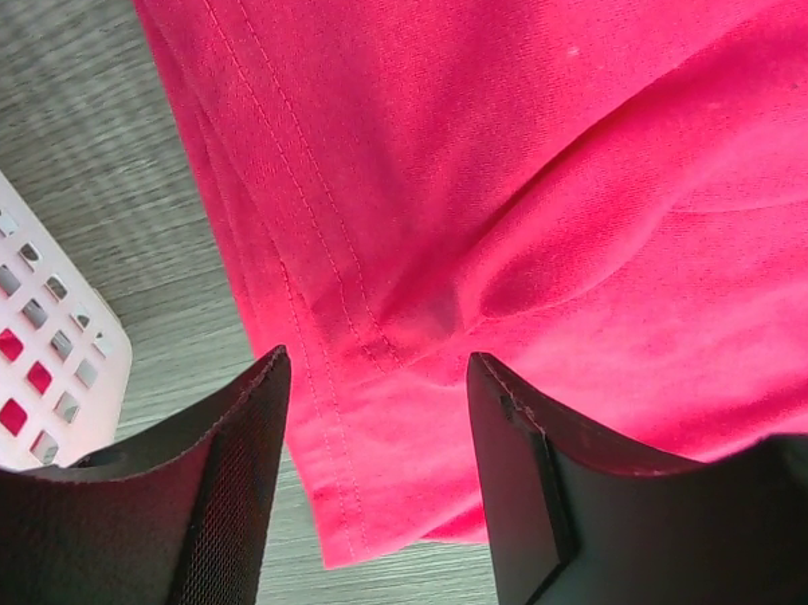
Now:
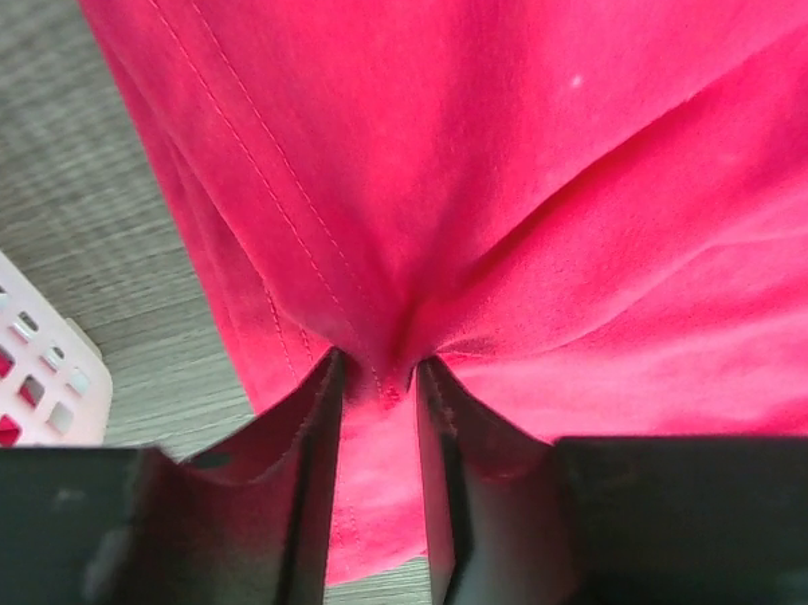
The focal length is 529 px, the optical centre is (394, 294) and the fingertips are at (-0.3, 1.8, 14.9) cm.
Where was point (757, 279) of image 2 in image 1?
[748, 250]
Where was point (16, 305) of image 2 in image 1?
[49, 267]
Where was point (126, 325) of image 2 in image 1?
[148, 296]
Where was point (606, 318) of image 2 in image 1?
[605, 272]
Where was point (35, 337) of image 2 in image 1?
[65, 298]
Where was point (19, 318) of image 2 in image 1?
[51, 279]
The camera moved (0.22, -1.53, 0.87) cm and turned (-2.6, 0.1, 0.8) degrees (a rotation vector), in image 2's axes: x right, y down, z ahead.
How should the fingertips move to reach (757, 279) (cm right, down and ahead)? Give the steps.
In image 1: (748, 250)
Lens distortion: small
Without the rotation = (748, 250) rotated by (2.6, -0.1, -0.8) degrees = (748, 221)
Shift in y = 221 - 279 = -58 px
Pixels from centre = 221 - 294 = -73 px
Depth = (focal length * move down - pixels from centre * move ahead) / shift = (529 * (-1.53) - (-73) * 0.87) / (-58) = (-809.37 - (-63.51)) / (-58) = -745.86 / (-58) = 12.9 cm
Right of the camera: about 9.0 cm
Down from the camera: about -0.4 cm
Offset = (right, down, depth) - fingertips = (9.0, -0.4, 12.9) - (-0.3, 1.8, 14.9) = (9.3, -2.2, -2.0) cm
Would closing now pinch that exact spot? no
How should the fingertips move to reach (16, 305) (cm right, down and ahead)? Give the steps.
In image 1: (49, 267)
Lens distortion: small
Without the rotation = (49, 267) rotated by (2.6, -0.1, -0.8) degrees = (46, 248)
Shift in y = 248 - 305 = -57 px
Pixels from centre = 248 - 294 = -46 px
Depth = (focal length * move down - pixels from centre * move ahead) / shift = (529 * (-1.53) - (-46) * 0.87) / (-57) = (-809.37 - (-40.02)) / (-57) = -769.35 / (-57) = 13.5 cm
Right of the camera: about -9.8 cm
Down from the camera: about 0.3 cm
Offset = (right, down, depth) - fingertips = (-9.8, 0.3, 13.5) - (-0.3, 1.8, 14.9) = (-9.5, -1.5, -1.4) cm
Would closing now pinch that exact spot? no
